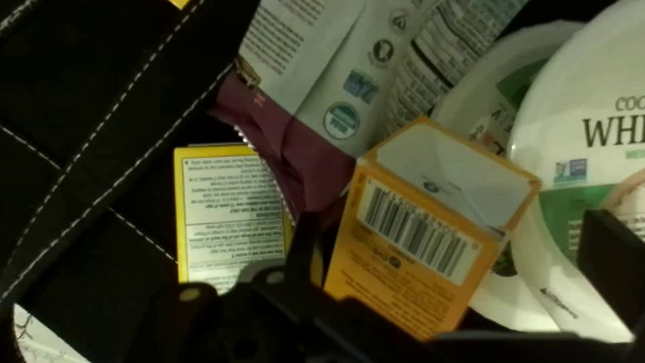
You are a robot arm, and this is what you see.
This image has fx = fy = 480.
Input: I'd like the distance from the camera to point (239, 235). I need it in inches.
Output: Approximately 8.0 in.
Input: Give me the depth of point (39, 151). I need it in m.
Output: It's roughly 0.230 m from the lens.
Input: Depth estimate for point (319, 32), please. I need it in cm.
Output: It's roughly 16.4 cm from the lens.
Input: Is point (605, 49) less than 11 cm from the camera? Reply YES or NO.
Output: NO
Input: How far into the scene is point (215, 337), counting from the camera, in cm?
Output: I'd estimate 11.1 cm.
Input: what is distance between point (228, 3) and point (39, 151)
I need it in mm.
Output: Best guess: 111 mm.
